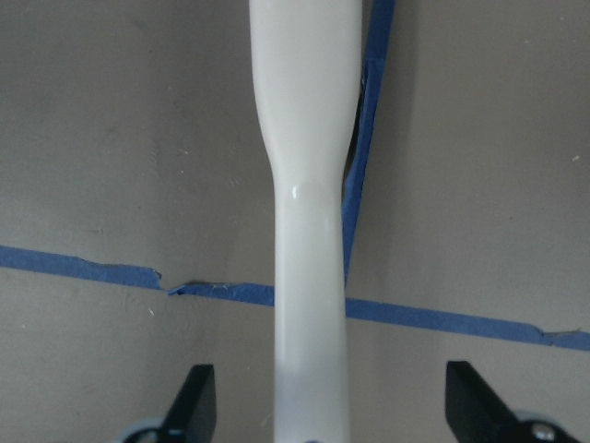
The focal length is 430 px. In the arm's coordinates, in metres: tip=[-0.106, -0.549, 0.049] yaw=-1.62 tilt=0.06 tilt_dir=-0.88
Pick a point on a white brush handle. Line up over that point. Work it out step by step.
White brush handle: pixel (306, 41)
Where the gripper would land: (329, 379)
Error right in the image ≈ -0.008 m
Error up in the image ≈ 0.120 m
Image right, in the arm's axes = (cos(yaw), sin(yaw)) = (cos(-1.62), sin(-1.62)) = (-0.049, -0.999)
Image up, in the arm's axes = (-sin(yaw), cos(yaw)) = (0.999, -0.049)
Move = error right × image right + error up × image up = -0.008 × (-0.049, -0.999) + 0.120 × (0.999, -0.049) = (0.120, 0.002) m
New position = tip + move = (-0.106, -0.549) + (0.120, 0.002) = (0.014, -0.547) m
Length of the move = √(0.120² + 0.002²) = 0.120 m
Lined up already (within 0.02 m)? 0.120 ≥ 0.02, so no
